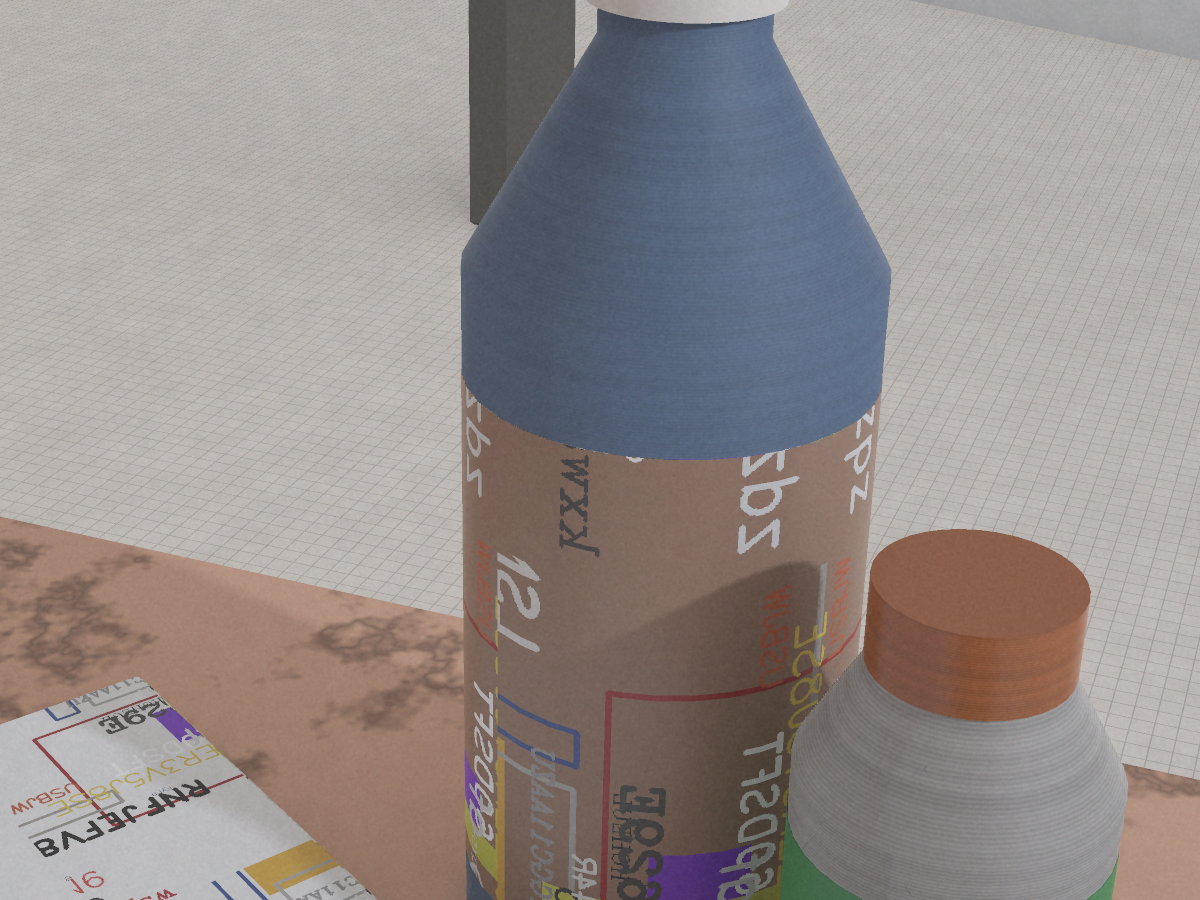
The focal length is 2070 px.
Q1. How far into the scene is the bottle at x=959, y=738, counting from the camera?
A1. 27.8cm

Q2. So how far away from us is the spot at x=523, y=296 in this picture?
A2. 30.1cm

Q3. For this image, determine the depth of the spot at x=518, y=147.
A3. 278.2cm

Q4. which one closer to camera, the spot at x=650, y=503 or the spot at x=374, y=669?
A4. The spot at x=650, y=503

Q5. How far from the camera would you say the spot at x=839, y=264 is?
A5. 30.3cm

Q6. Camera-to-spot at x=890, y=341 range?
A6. 248.0cm

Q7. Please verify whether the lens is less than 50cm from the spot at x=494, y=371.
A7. Yes

